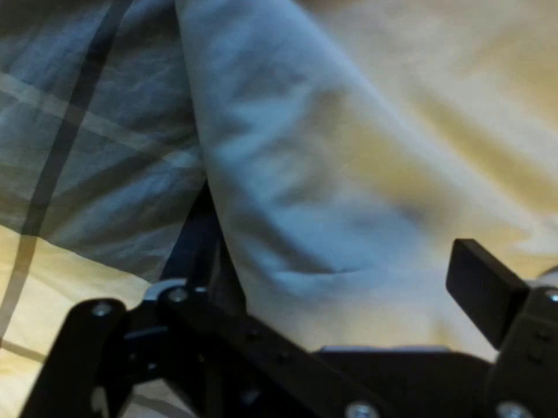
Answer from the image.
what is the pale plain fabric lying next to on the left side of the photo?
a fabric with stripes

What depth would a depth sensor at the camera report for the cloth at (341, 174), in centimeters? Leave out the unit.
20.4

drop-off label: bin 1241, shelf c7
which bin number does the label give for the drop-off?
the label says bin 1241.

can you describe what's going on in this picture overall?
a black gripper with visible screws reaches in from the bottom of the frame over some rumpled fabric. part of the fabric is pale and plain, and the part on the left has dark and light stripes. the light is uneven, with bluish shadows and warm yellowish patches.

How far is the spot at pixel (335, 285) from where the picture was taken, in centimeters? Leave out the unit.
21.1

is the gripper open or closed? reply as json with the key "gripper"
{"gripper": "open"}

